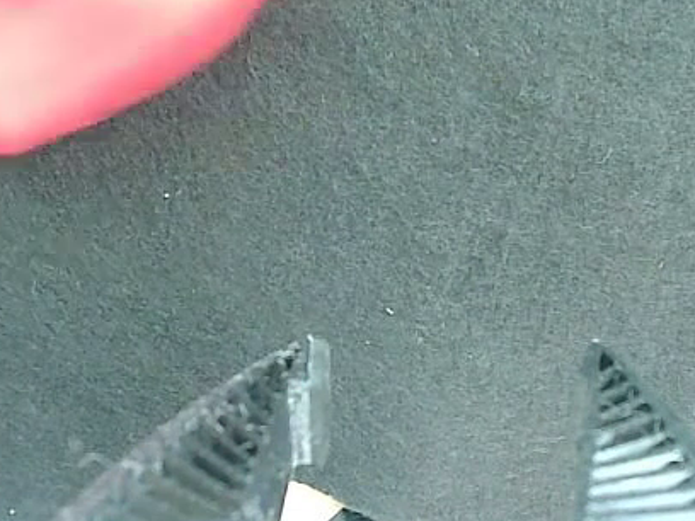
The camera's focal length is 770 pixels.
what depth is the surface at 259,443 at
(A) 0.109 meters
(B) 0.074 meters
(A) 0.109 meters
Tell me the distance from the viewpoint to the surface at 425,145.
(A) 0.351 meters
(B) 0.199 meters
(B) 0.199 meters
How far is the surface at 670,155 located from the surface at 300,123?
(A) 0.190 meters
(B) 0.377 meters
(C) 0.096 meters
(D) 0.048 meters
(C) 0.096 meters
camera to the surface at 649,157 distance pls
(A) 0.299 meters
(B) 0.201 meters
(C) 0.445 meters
(B) 0.201 meters
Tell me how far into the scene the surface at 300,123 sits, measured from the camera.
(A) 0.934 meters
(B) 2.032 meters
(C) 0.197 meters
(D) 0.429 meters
(C) 0.197 meters
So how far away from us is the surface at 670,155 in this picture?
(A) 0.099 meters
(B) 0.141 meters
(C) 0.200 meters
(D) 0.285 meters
(C) 0.200 meters
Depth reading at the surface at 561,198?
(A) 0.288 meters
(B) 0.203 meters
(B) 0.203 meters
